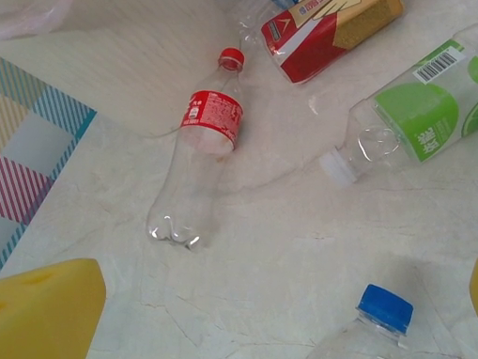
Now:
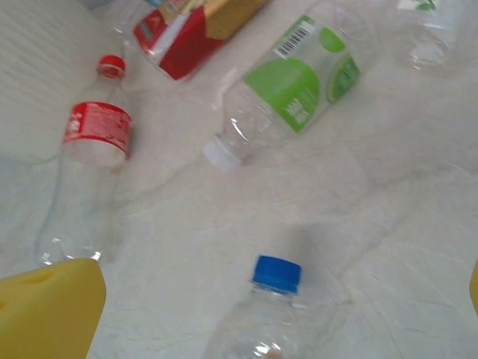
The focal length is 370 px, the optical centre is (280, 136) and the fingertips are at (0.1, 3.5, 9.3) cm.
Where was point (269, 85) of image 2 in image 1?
[404, 109]
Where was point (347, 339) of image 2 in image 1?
out of view
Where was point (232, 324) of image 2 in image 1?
[329, 345]
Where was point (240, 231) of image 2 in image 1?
[342, 249]
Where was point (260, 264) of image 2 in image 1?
[368, 293]
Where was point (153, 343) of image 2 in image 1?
[239, 337]
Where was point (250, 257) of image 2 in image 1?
[349, 278]
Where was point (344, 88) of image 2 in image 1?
out of view
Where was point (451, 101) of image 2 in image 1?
out of view
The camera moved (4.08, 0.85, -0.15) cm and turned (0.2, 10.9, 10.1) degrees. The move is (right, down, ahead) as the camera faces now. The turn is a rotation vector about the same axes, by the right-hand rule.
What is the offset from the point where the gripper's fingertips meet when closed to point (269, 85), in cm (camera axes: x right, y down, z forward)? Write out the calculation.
Match in image 1: (404, 109)
Lens distortion: small
Corrected for the turn = (404, 109) rotated by (-0.2, -10.9, -10.1) degrees = (324, 97)
Disparity in x = 324 - 269 = 55 px
Pixels from centre = 324 - 280 = 44 px
Depth = (focal length * move right - pixels from centre * move ahead) / disparity = (370 * 4.08 - 44 * (-0.15)) / 55 = (1509.6 - (-6.6)) / 55 = 1516.2 / 55 = 27.6 cm
Right of the camera = (x - centre x) * depth / focal length = (269 - 280) * 27.6 / 370 = -0.8 cm
Down from the camera = (y - centre y) * depth / focal length = (85 - 136) * 27.6 / 370 = -3.8 cm
Offset = (right, down, depth) - fingertips = (-0.8, -3.8, 27.6) - (0.1, 3.5, 9.3) = (-0.9, -7.3, 18.3) cm
If I closed now, would that point be between the fingertips? no
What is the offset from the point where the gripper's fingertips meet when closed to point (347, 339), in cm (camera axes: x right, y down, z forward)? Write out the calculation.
Match in image 1: out of view, so can't triangulate
Depth by eye ≈ 23.1 cm
Right of the camera ≈ 4.3 cm
Down from the camera ≈ 12.8 cm
Offset = (right, down, depth) - fingertips = (4.3, 12.8, 23.1) - (0.1, 3.5, 9.3) = (4.2, 9.3, 13.8) cm
If I closed now, would that point be between the fingertips? no
